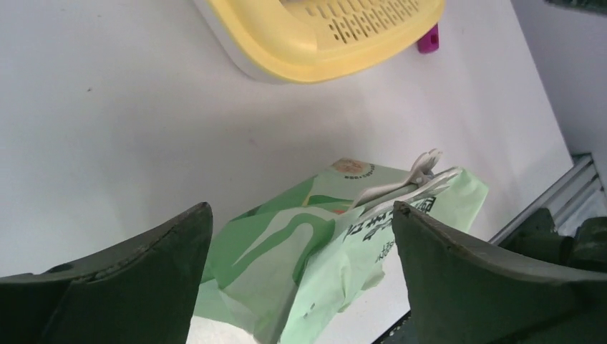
Do you know how far the fingertips are from the light green printed bag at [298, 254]? No need to be exact.
41 mm
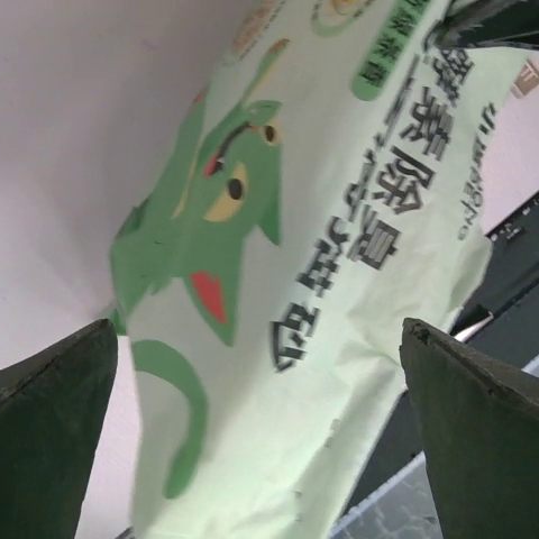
Do you know how far the fingertips are from the light green printed bag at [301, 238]? No need to be exact.
37 mm
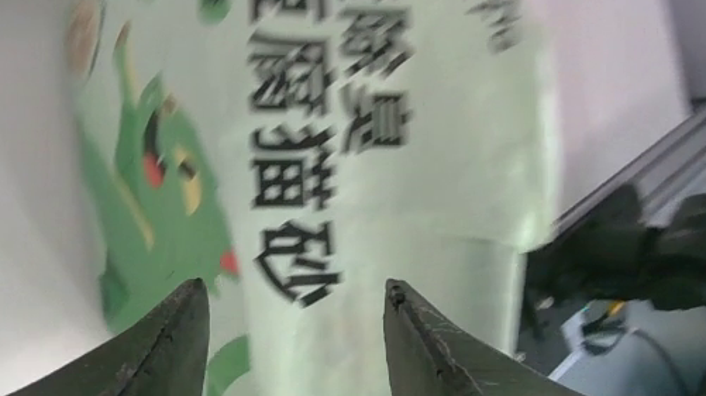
Do you know how far the fingertips are from the light green printed bag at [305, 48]? No need to be exact.
92 mm
